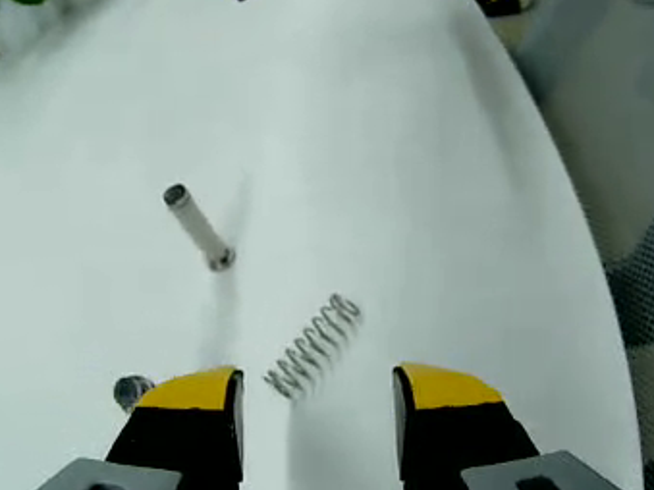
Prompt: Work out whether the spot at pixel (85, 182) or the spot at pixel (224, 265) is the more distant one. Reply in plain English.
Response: The spot at pixel (85, 182) is further.

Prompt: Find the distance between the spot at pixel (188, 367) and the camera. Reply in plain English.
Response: Estimated at 18.7 cm.

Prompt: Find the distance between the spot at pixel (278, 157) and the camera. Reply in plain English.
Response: About 24.5 cm.

